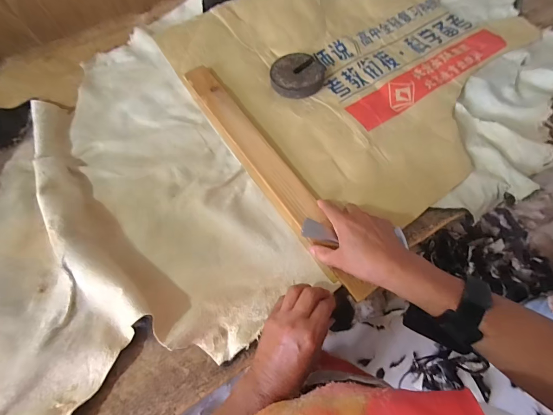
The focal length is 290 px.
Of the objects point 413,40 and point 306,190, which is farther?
point 413,40

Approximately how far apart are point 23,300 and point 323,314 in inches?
14.96

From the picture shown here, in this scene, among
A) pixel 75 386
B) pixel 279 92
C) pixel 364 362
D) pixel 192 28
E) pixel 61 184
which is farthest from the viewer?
pixel 364 362

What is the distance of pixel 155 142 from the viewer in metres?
0.485

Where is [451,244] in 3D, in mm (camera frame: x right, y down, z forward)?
(751, 161, 1235)

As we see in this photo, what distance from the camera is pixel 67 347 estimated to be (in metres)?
0.338

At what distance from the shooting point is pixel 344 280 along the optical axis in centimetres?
37.1

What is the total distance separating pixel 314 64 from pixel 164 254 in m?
0.412

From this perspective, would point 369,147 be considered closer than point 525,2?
Yes

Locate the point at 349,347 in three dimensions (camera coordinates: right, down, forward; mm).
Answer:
(289, 557, 1142)

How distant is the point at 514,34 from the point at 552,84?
0.130m

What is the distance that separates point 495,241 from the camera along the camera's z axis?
121.8 centimetres

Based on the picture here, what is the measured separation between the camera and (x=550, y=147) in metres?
0.416

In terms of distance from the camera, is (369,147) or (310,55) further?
(310,55)

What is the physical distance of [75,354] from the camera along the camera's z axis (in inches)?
13.18

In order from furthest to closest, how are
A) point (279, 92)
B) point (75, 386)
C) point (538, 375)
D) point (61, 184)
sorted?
point (279, 92) > point (61, 184) > point (75, 386) > point (538, 375)

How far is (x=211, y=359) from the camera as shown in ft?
1.151

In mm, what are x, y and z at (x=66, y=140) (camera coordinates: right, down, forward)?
(-346, -110, 489)

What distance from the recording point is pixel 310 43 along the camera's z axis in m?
0.569

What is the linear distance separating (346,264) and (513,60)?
50.4cm

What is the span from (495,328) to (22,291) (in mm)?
542

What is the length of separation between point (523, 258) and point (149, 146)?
1.472m

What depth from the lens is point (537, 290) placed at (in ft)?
3.765
